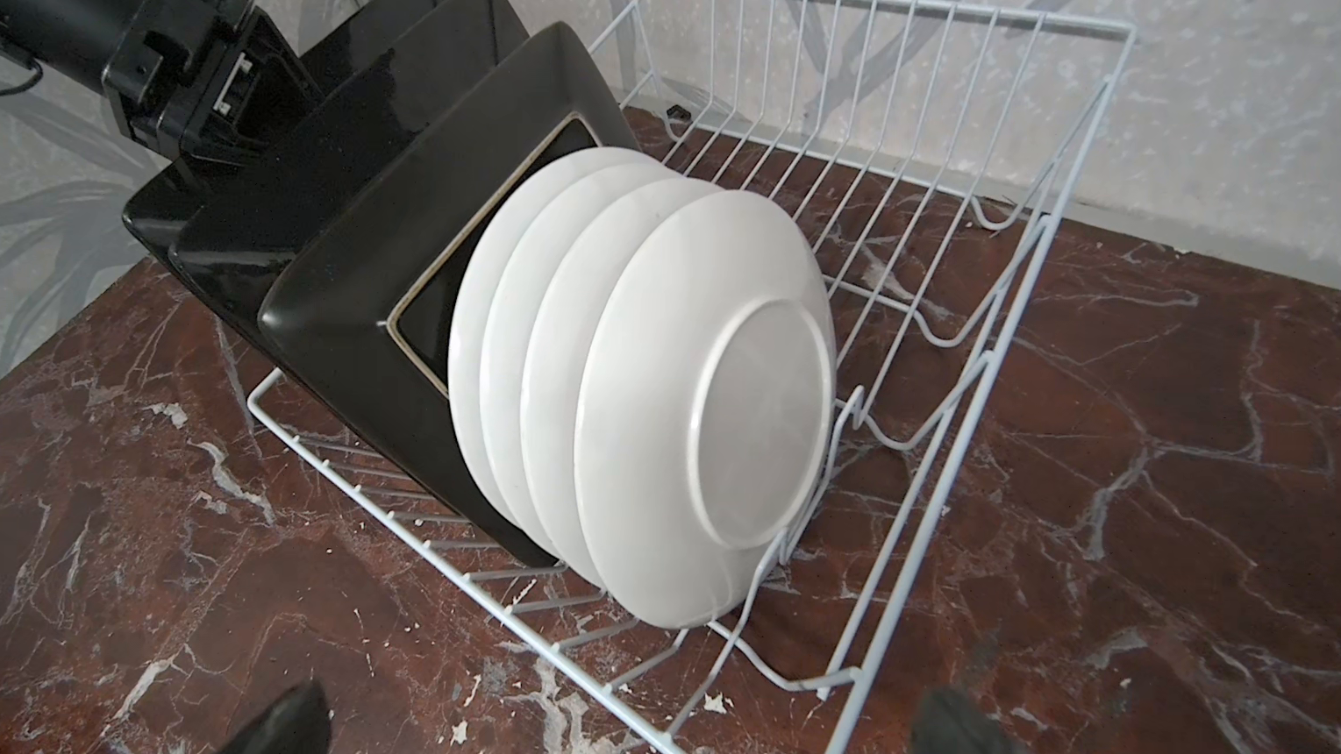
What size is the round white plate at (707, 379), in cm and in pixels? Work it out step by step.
Actual span ≈ 19.0 cm
Edges: (652, 624), (756, 194)
Span in the image = √((756 − 652)² + (624 − 194)²) = 442 px
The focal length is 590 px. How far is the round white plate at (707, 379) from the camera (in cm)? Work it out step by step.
Depth = focal length × actual span ÷ span in the image = 590 × 19.0 ÷ 442 = 25.4 cm
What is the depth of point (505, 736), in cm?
32.8
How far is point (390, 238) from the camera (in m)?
0.246
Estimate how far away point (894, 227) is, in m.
0.455
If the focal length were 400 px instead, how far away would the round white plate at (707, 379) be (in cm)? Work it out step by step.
Depth = focal length × actual span ÷ span in the image = 400 × 19.0 ÷ 442 = 17.2 cm
